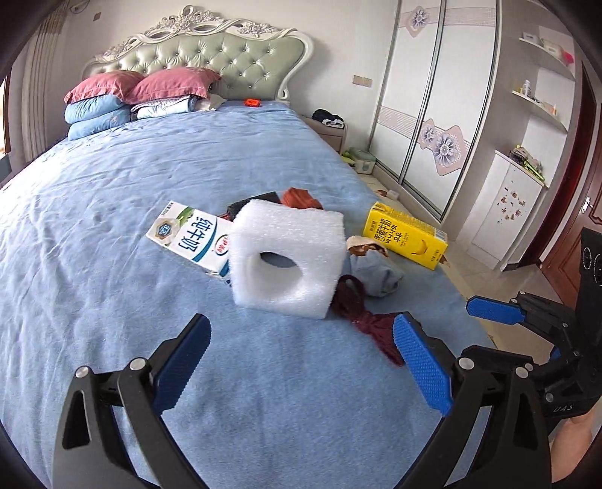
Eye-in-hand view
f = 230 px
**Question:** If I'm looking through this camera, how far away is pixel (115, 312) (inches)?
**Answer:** 6.7 inches

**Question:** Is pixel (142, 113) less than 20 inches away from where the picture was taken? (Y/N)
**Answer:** N

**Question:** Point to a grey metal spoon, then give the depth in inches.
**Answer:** Not in frame

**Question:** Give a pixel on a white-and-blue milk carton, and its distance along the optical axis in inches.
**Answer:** (192, 234), 8.2 inches

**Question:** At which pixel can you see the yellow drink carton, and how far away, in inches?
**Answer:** (405, 234), 11.6 inches

